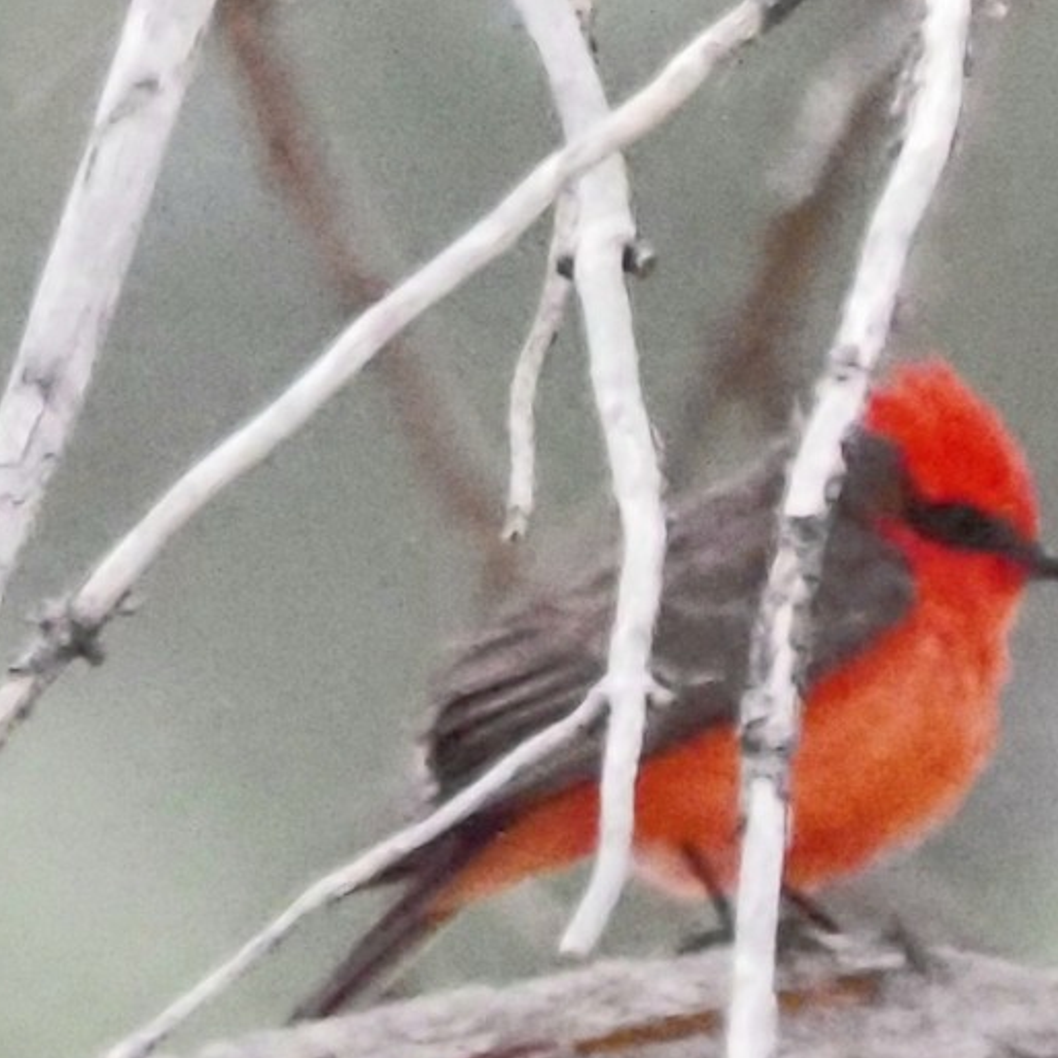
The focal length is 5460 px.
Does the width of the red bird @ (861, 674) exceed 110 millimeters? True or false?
false
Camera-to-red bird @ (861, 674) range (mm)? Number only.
773
